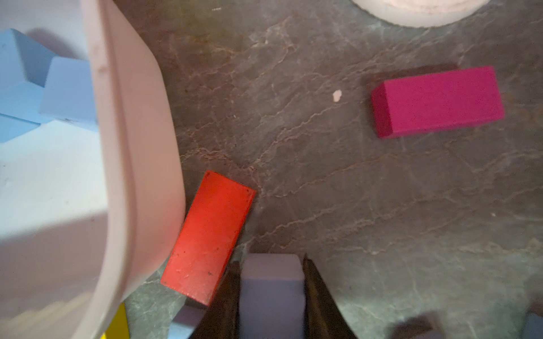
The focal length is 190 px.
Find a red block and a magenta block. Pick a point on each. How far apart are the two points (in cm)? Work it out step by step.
Red block: at (208, 237), depth: about 10.0 cm
Magenta block: at (437, 101), depth: about 10.3 cm
Difference across the image: about 14.1 cm
Depth difference = 10.3 - 10.0 = 0.3 cm
Distance = sqrt(difference across the image^2 + depth difference^2) = sqrt(14.1^2 + 0.3^2) = 14.1 cm
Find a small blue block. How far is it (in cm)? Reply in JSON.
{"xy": [271, 293], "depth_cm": 7.7}
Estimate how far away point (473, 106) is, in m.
0.102
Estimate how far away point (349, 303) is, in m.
0.109
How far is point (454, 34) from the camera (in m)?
0.122
